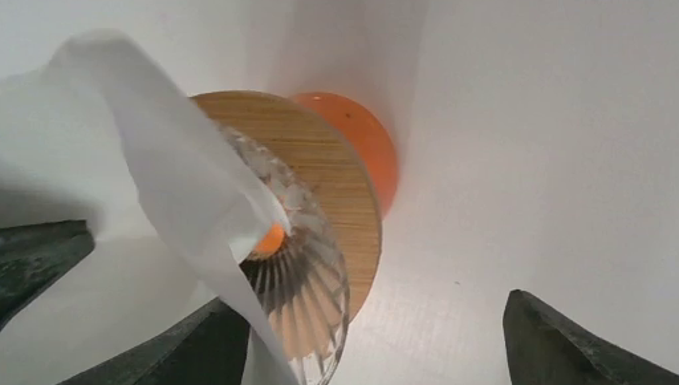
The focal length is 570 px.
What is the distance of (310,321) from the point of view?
7.72 inches

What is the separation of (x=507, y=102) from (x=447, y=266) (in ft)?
0.33

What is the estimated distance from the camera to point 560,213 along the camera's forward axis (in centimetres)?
32.0

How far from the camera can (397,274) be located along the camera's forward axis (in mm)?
345

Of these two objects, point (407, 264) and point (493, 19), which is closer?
point (493, 19)

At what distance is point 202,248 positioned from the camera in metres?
0.13

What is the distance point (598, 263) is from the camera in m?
0.32

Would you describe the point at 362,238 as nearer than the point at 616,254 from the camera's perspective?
Yes

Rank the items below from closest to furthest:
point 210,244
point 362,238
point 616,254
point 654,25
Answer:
point 210,244, point 362,238, point 654,25, point 616,254

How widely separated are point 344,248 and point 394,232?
0.487 feet

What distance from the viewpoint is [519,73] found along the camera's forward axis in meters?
0.31

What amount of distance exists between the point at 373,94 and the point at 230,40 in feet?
0.28

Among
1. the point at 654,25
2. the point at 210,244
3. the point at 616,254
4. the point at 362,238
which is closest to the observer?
the point at 210,244

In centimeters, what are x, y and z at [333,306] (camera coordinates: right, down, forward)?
(-0.2, 3.9, 19.5)

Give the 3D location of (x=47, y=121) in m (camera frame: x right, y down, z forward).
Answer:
(-0.067, -0.016, 0.138)

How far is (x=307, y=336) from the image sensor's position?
195 millimetres

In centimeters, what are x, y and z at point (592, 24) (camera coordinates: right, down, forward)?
(13.3, -8.8, 29.6)

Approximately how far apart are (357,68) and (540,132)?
0.11 m

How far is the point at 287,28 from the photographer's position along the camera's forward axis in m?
0.33

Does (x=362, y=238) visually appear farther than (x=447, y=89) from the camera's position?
No

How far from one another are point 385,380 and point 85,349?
9.53 inches

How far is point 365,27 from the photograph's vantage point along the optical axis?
12.49 inches
